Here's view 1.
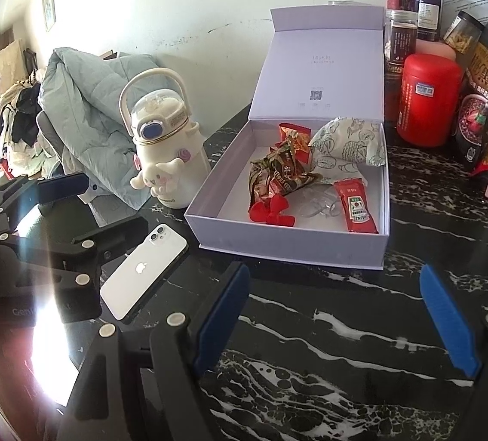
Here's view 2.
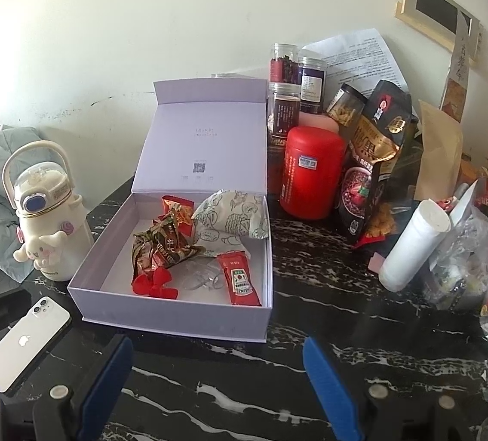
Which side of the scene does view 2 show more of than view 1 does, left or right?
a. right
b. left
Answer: a.
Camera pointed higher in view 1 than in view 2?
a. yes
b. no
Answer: b.
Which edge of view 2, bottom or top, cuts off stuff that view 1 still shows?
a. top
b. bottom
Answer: b.
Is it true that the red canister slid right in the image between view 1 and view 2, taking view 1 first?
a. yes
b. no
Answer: b.
